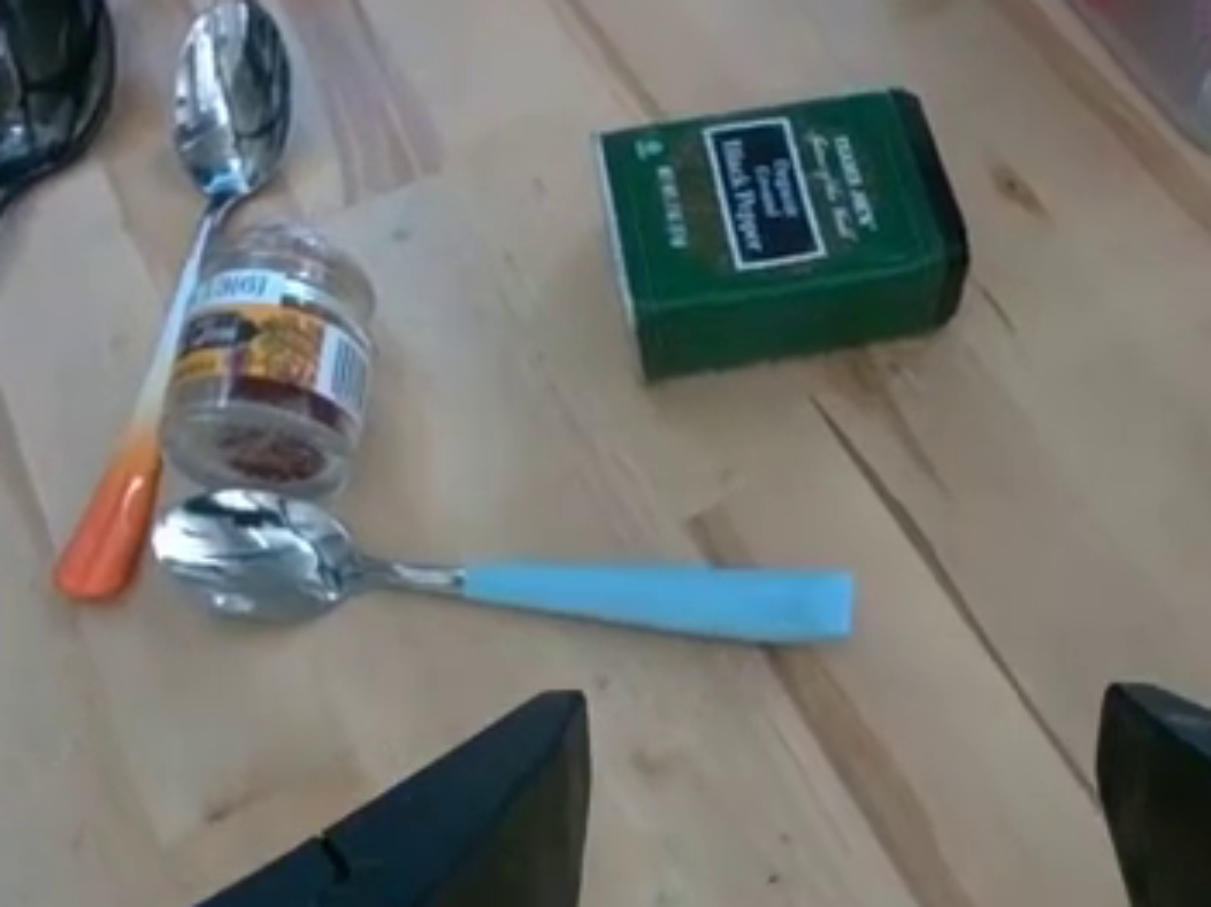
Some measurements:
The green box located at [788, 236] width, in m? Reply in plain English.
The breadth of the green box located at [788, 236] is about 0.080 metres.

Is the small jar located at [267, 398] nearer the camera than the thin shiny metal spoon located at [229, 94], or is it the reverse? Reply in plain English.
From the camera's viewpoint, the closer of the small jar located at [267, 398] and the thin shiny metal spoon located at [229, 94] is the small jar.

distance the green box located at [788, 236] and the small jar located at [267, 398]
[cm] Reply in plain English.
From the green box located at [788, 236] to the small jar located at [267, 398] it is 12.0 centimetres.

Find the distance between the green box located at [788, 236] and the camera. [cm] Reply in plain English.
The estimated depth of the green box located at [788, 236] from the camera is 26.1 centimetres.

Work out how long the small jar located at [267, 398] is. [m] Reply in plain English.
The longest visible dimension of the small jar located at [267, 398] is 0.059 metres.

